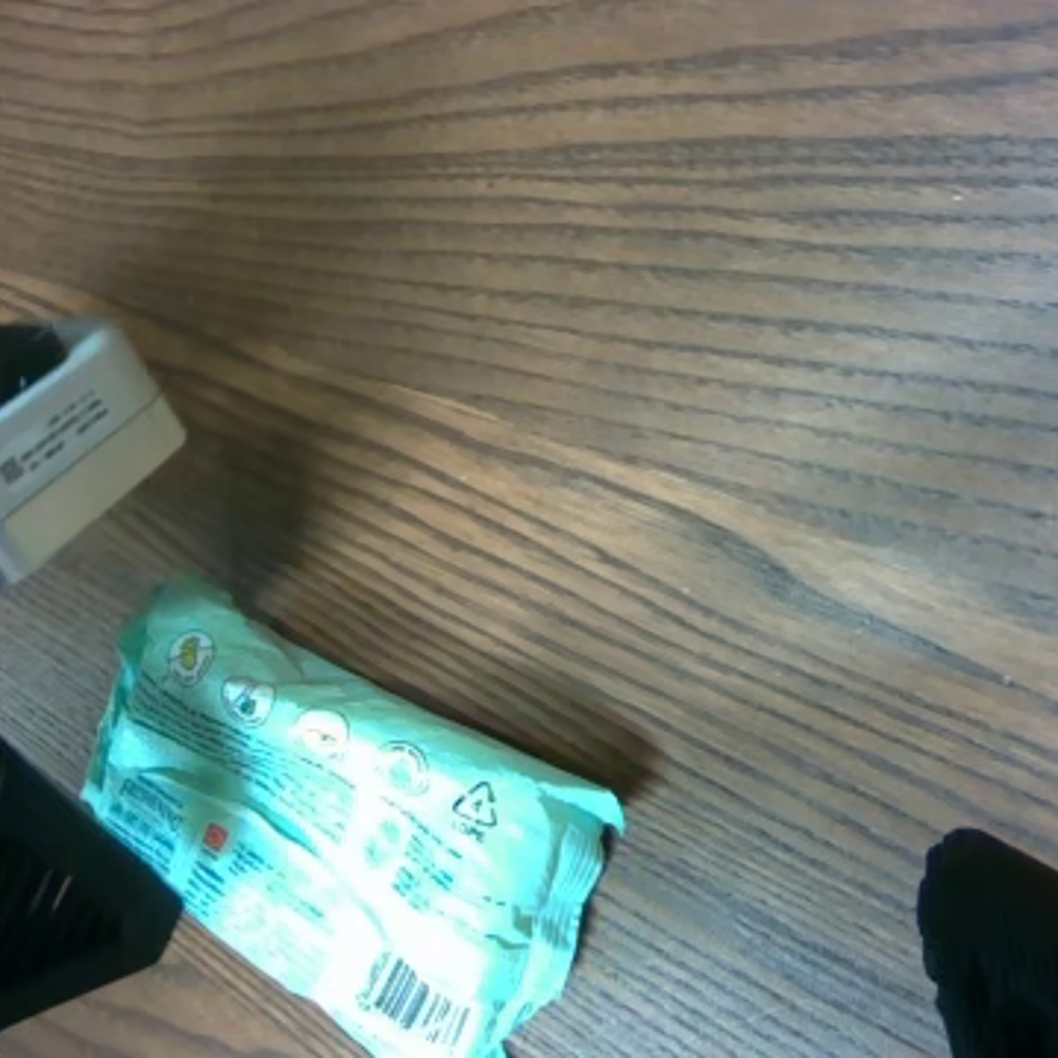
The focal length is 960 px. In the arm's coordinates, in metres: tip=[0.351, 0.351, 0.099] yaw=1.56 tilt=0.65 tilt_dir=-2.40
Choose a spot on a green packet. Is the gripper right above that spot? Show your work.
Green packet: at (374, 847)
Where the gripper would land: (717, 717)
Offset right in the image ≈ -0.064 m
Offset up in the image ≈ -0.029 m
Image right, in the arm's axes = (cos(yaw), sin(yaw)) = (cos(1.56), sin(1.56)) = (0.011, 1.000)
Image up, in the arm's axes = (-sin(yaw), cos(yaw)) = (-1.000, 0.011)
Move = offset right × image right + offset up × image up = -0.064 × (0.011, 1.000) + (-0.029) × (-1.000, 0.011) = (0.028, -0.064) m
New position = tip + move = (0.351, 0.351) + (0.028, -0.064) = (0.379, 0.287) m
Length of the move = √(0.028² + (-0.064)²) = 0.070 m
Lined up (within 0.02 m)? 0.070 ≥ 0.02, so no
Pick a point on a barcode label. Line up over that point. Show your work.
Barcode label: at (395, 997)
Where the gripper would land: (717, 717)
Offset right in the image ≈ -0.060 m
Offset up in the image ≈ -0.060 m
Image right, in the arm's axes = (cos(yaw), sin(yaw)) = (cos(1.56), sin(1.56)) = (0.011, 1.000)
Image up, in the arm's axes = (-sin(yaw), cos(yaw)) = (-1.000, 0.011)
Move = offset right × image right + offset up × image up = -0.060 × (0.011, 1.000) + (-0.060) × (-1.000, 0.011) = (0.059, -0.061) m
New position = tip + move = (0.351, 0.351) + (0.059, -0.061) = (0.410, 0.290) m
Length of the move = √(0.059² + (-0.061)²) = 0.085 m
Already lined up (within 0.02 m)? 0.085 ≥ 0.02, so no
